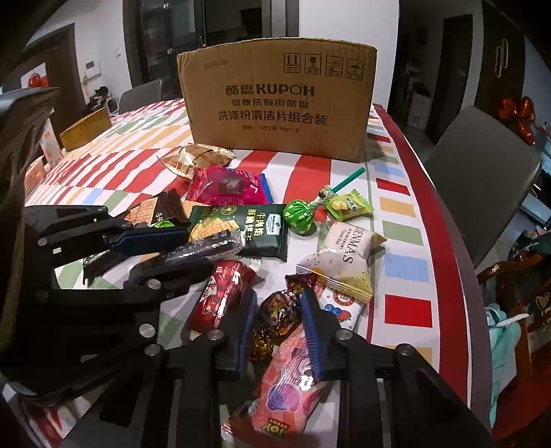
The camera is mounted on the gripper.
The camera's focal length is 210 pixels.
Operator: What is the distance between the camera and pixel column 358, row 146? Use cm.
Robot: Close to 22.5 cm.
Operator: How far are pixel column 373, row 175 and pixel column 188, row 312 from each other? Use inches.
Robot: Approximately 9.2 in.
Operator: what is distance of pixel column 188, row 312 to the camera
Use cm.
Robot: Looks like 12.7 cm.
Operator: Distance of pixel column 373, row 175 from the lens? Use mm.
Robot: It's 226 mm away.
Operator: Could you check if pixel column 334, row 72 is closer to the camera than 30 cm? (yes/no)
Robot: Yes
